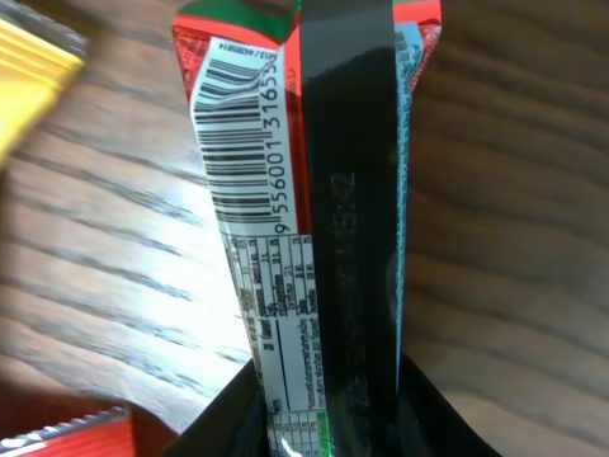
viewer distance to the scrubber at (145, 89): Not in frame.
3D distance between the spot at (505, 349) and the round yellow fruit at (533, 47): No round yellow fruit in view.
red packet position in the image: (60, 438)
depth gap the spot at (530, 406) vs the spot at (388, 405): 25 mm.
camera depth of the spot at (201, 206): 84 mm.
